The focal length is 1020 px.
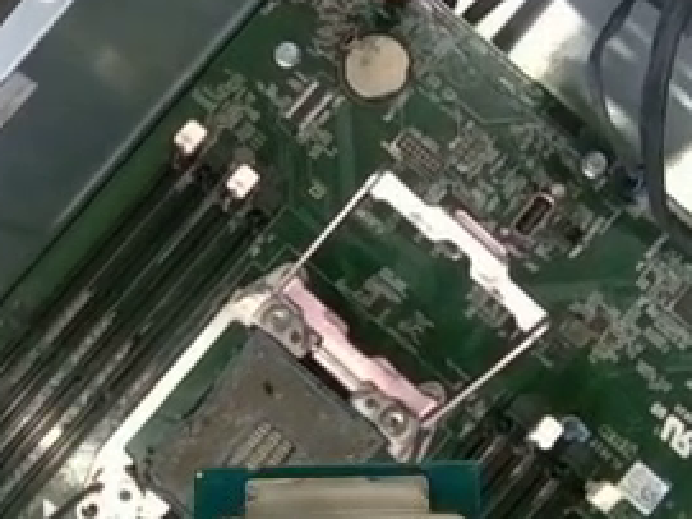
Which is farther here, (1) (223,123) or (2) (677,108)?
(2) (677,108)

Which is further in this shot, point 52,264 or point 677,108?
point 677,108

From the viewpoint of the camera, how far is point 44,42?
169 millimetres

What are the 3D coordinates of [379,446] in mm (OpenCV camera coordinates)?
(10, 56, 308)

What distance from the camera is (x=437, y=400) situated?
0.312 meters

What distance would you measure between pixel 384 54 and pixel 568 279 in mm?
89

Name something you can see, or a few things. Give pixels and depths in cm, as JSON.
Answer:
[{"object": "cpu cover", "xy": [430, 264], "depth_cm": 31.5}]

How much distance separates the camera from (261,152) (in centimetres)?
31.4

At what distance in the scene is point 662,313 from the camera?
0.318 metres

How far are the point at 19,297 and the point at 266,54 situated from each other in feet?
0.354

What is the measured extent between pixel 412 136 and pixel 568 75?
0.058 metres

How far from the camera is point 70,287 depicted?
0.307 m

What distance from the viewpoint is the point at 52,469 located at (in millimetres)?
307

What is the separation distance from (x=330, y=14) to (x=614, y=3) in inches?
3.71

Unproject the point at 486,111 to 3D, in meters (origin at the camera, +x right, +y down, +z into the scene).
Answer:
(0.043, -0.046, 0.317)

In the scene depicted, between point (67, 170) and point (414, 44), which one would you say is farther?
point (414, 44)

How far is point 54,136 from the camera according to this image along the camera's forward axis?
0.809 ft

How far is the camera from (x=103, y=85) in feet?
0.814
